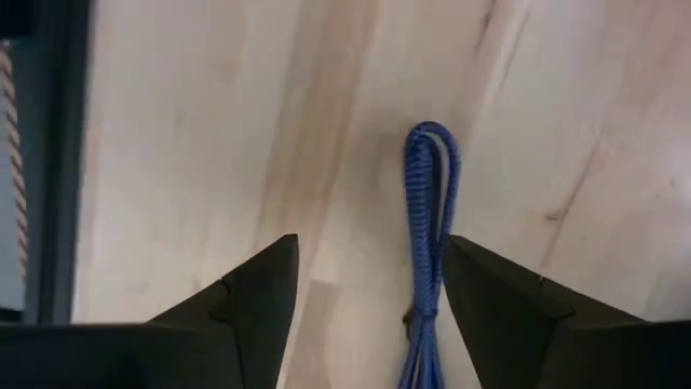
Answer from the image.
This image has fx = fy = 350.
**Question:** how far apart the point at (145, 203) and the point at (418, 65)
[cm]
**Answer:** 11.3 centimetres.

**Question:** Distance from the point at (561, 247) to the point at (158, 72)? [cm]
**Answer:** 16.3 centimetres.

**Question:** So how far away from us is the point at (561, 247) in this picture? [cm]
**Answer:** 13.6 centimetres.

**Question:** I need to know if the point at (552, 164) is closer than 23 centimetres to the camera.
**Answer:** Yep.

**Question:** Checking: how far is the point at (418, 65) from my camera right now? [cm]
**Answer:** 12.1 centimetres.

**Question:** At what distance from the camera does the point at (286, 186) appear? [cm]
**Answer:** 13.2 centimetres.

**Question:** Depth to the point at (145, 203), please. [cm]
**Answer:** 13.4 centimetres.

